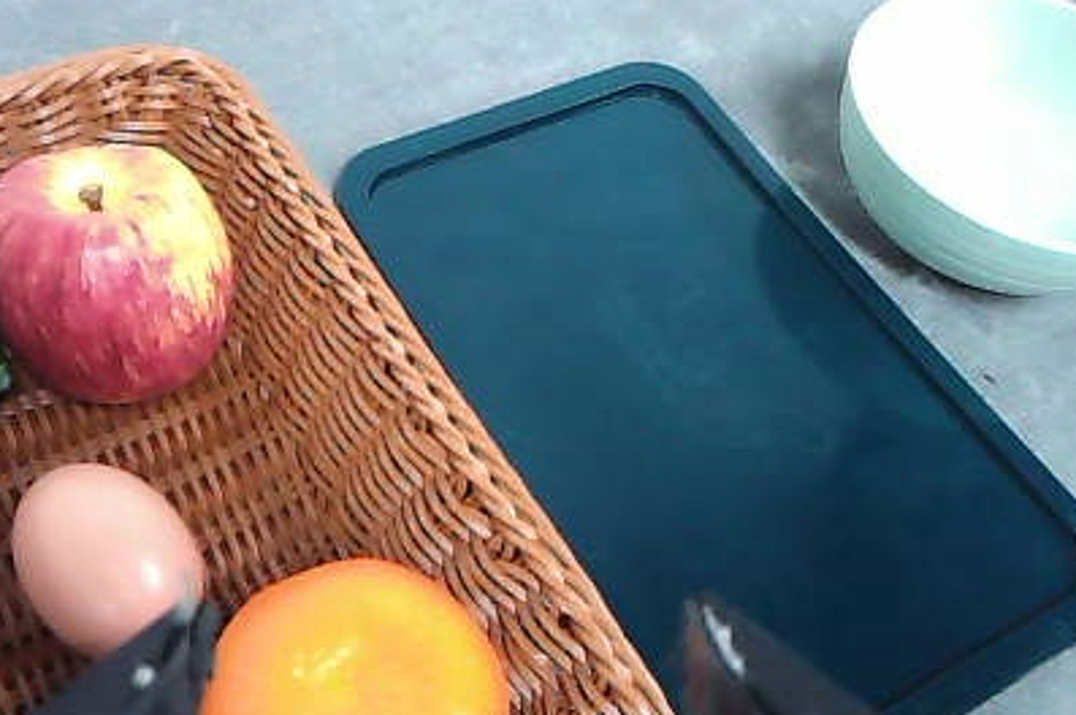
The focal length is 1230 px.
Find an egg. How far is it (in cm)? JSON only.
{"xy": [107, 559], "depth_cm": 31.6}
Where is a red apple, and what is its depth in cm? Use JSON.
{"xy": [101, 236], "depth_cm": 33.7}
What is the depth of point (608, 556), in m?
0.38
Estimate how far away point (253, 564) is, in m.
0.36
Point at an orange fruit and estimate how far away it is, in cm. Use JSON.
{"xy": [353, 710], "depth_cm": 28.1}
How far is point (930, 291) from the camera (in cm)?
47.0
